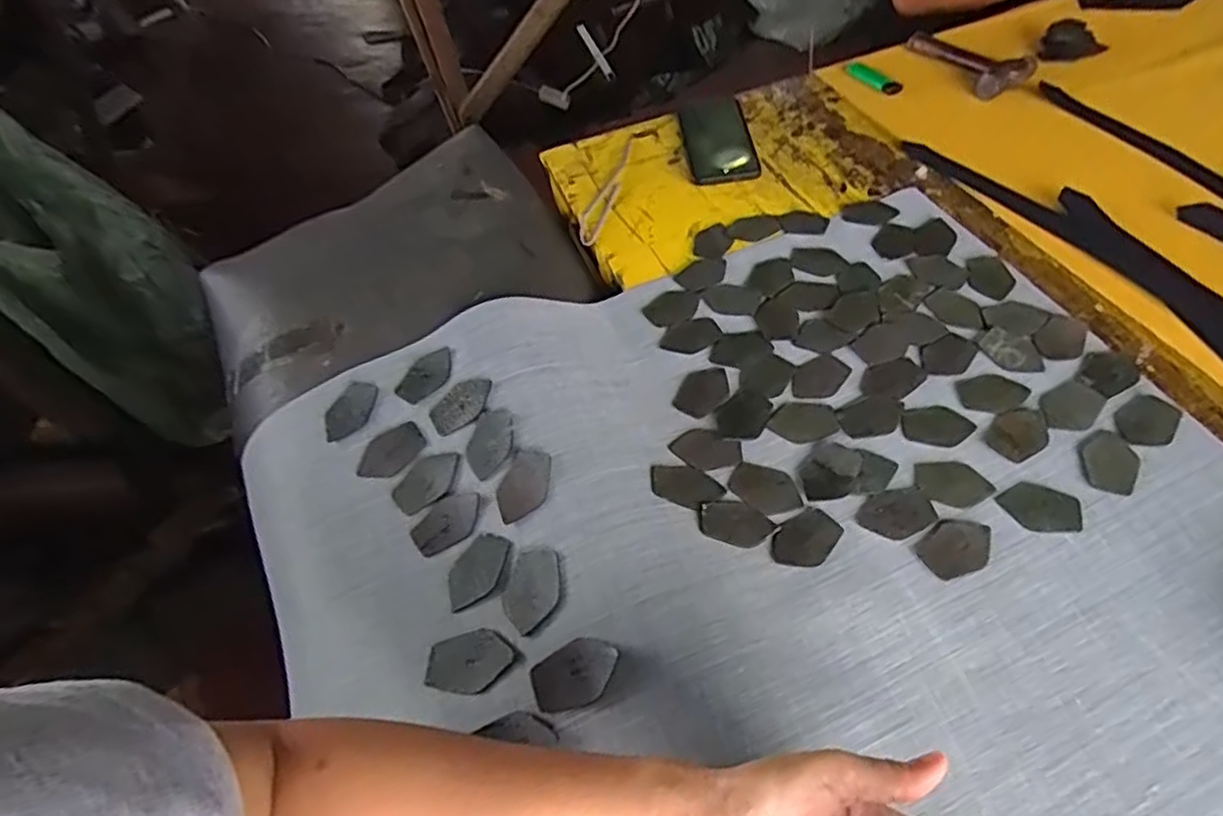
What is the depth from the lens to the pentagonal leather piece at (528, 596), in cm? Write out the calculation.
Opposite edges: (550, 548), (519, 634)
Real size across the view ≈ 5.9 cm
Size in the image = sqrt((550 - 519)^2 + (634 - 548)^2) = 91 px
Focal length ≈ 700 px
Distance from the camera = focal length * real size / size in the image = 700 * 5.9 / 91 = 45.4 cm
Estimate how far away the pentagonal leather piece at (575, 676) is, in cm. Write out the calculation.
Opposite edges: (536, 701), (619, 649)
Real size across the view ≈ 5.7 cm
Size in the image = sqrt((619 - 536)^2 + (701 - 649)^2) = 98 px
Distance from the camera = focal length * real size / size in the image = 700 * 5.7 / 98 = 40.7 cm
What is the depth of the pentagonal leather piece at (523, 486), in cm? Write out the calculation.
Opposite edges: (543, 452), (505, 523)
Real size across the view ≈ 5.7 cm
Size in the image = sqrt((543 - 505)^2 + (523 - 452)^2) = 81 px
Distance from the camera = focal length * real size / size in the image = 700 * 5.7 / 81 = 49.3 cm
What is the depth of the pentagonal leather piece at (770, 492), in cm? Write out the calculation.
Opposite edges: (735, 468), (800, 507)
Real size across the view ≈ 5.7 cm
Size in the image = sqrt((800 - 735)^2 + (507 - 468)^2) = 76 px
Distance from the camera = focal length * real size / size in the image = 700 * 5.7 / 76 = 52.5 cm
